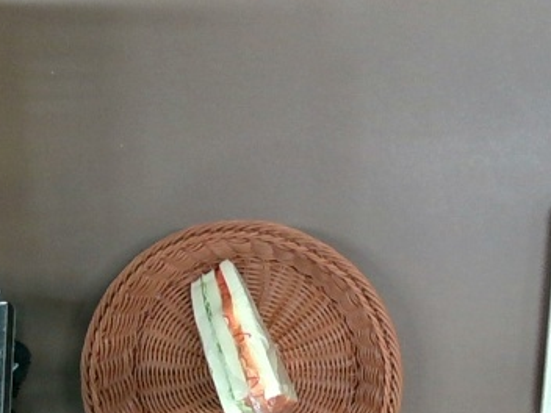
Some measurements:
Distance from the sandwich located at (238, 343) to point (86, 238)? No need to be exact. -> 20 centimetres
